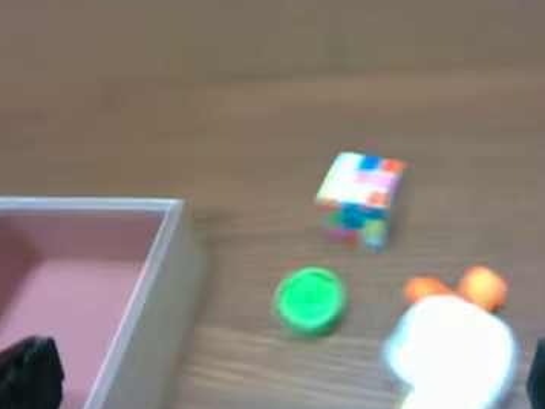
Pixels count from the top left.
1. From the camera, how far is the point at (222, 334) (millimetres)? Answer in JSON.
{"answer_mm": 421}
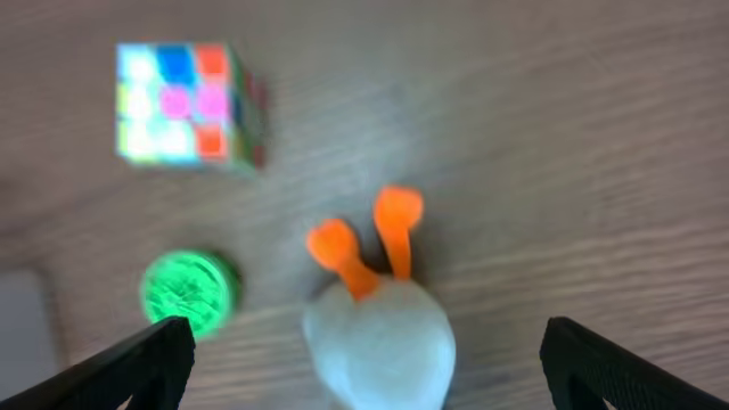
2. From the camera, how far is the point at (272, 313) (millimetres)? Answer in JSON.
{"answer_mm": 238}
